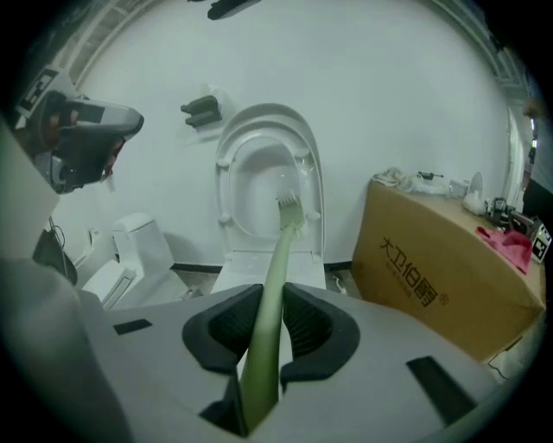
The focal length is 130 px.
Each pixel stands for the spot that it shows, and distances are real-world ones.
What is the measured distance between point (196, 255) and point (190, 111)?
96.1 cm

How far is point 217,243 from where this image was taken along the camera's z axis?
849mm

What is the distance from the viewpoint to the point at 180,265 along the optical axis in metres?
0.992

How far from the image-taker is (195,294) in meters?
0.409

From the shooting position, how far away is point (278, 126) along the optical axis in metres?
0.363

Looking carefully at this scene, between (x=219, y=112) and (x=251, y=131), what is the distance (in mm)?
320

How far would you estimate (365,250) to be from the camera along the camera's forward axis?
2.217 ft

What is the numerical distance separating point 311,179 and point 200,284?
1126 mm

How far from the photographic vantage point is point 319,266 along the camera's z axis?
427 mm

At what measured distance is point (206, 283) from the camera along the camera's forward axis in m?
0.930

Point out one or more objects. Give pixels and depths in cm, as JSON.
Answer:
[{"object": "raised seat", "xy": [226, 186], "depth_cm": 42.1}]

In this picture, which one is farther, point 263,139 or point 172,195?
point 172,195

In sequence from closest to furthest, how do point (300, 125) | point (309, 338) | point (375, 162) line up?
point (309, 338), point (300, 125), point (375, 162)

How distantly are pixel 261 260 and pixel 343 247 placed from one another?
23.63 inches

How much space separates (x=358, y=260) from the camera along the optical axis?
2.447ft

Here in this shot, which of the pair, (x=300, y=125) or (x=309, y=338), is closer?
(x=309, y=338)

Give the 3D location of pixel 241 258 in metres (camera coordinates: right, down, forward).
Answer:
(-0.130, 0.150, 0.477)

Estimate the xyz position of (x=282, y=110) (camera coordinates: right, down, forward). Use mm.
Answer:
(23, -392, 392)
